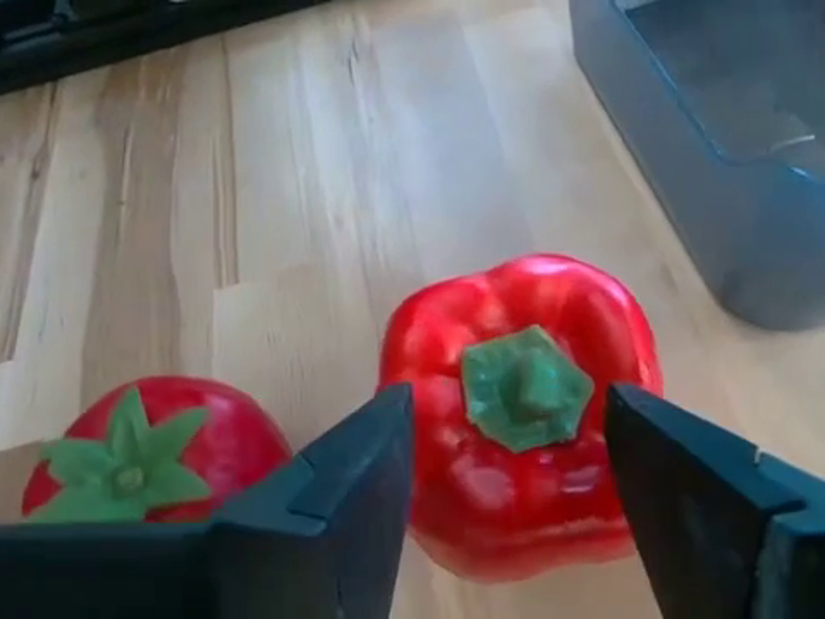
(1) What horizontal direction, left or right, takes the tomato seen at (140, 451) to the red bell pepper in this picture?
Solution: Right
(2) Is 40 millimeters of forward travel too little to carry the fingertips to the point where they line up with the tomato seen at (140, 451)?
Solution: No
